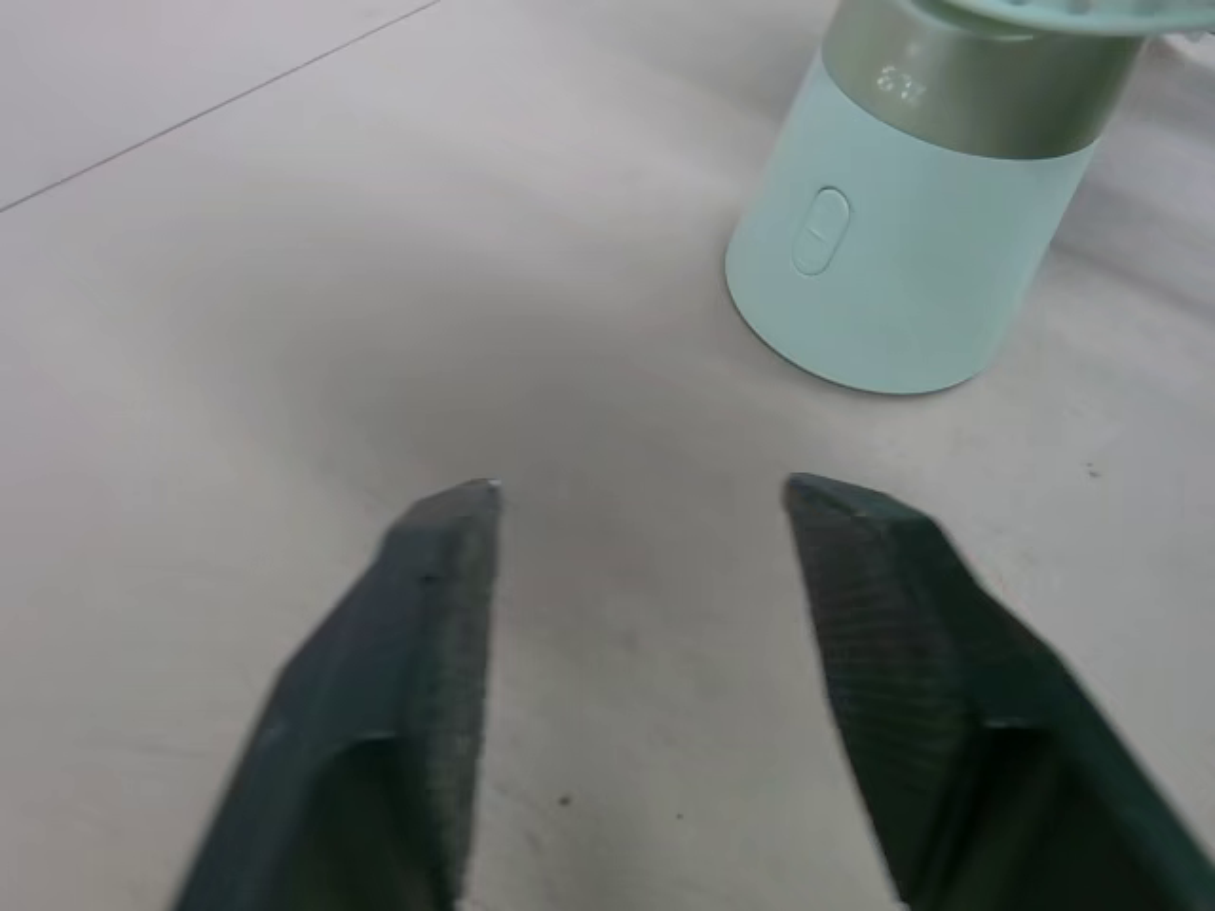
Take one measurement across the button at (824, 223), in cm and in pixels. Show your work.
Actual span ≈ 2.0 cm
Endpoints: (800, 272), (840, 192)
Apparent span = sqrt((840 - 800)^2 + (272 - 192)^2) = 89 px
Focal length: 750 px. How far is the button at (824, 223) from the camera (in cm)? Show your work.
Distance = focal length * actual span / apparent span = 750 * 2.0 / 89 = 16.9 cm
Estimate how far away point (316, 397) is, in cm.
17.0
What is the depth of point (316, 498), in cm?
15.5
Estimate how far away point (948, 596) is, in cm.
6.8
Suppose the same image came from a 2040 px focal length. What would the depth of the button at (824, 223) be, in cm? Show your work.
Distance = focal length * actual span / apparent span = 2040 * 2.0 / 89 = 45.8 cm
